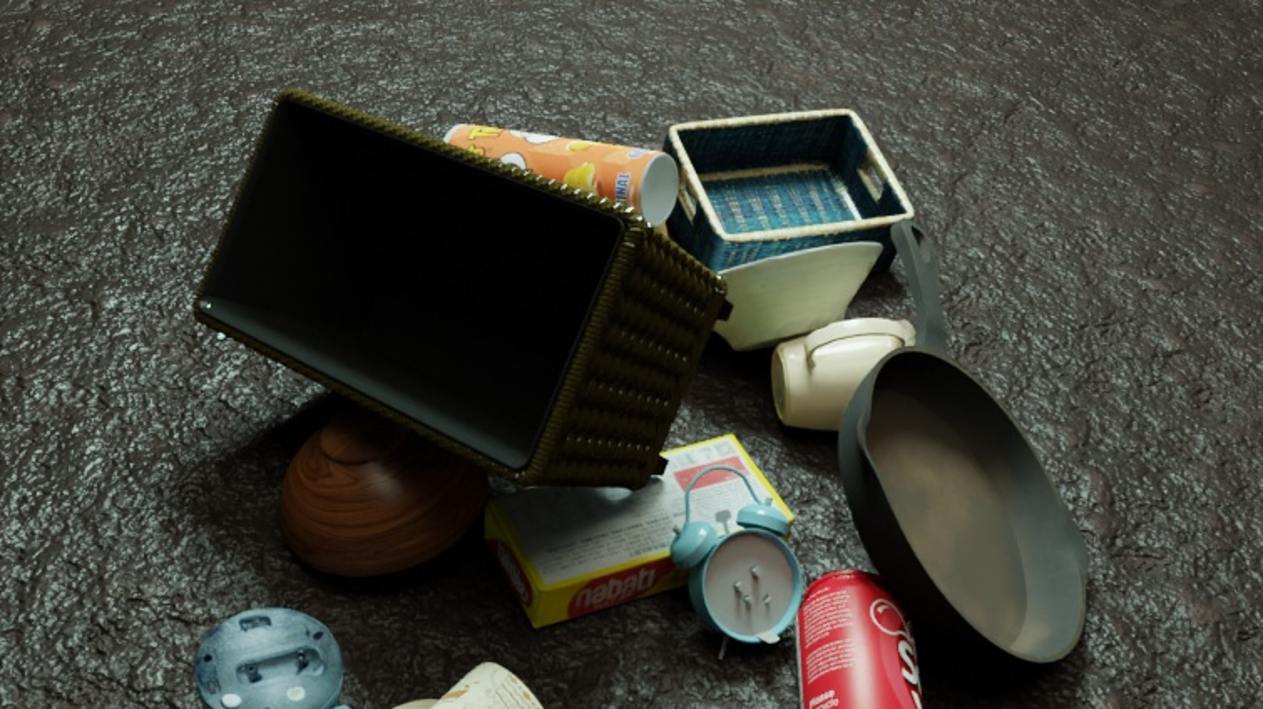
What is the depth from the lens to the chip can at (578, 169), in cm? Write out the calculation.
Edges: (456, 125), (671, 212)
Physical span across the view ~ 20.1 cm
Span in pixels = sqrt((671 - 456)**2 + (212 - 125)**2) = 232 px
Focal length ~ 1530 px
Depth = focal length * physical span / span in pixels = 1530 * 20.1 / 232 = 132.6 cm
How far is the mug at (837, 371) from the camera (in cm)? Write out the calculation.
Edges: (771, 395), (914, 340)
Physical span across the view ~ 11.7 cm
Span in pixels = sqrt((914 - 771)**2 + (395 - 340)**2) = 153 px
Depth = focal length * physical span / span in pixels = 1530 * 11.7 / 153 = 117.0 cm
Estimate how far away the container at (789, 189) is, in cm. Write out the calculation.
Edges: (668, 219), (913, 205)
Physical span across the view ~ 21.6 cm
Span in pixels = sqrt((913 - 668)**2 + (219 - 205)**2) = 245 px
Depth = focal length * physical span / span in pixels = 1530 * 21.6 / 245 = 134.9 cm
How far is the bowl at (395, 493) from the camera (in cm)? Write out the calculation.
Edges: (280, 493), (487, 493)
Physical span across the view ~ 14.2 cm
Span in pixels = 487 - 280 = 207 px
Depth = focal length * physical span / span in pixels = 1530 * 14.2 / 207 = 105.0 cm
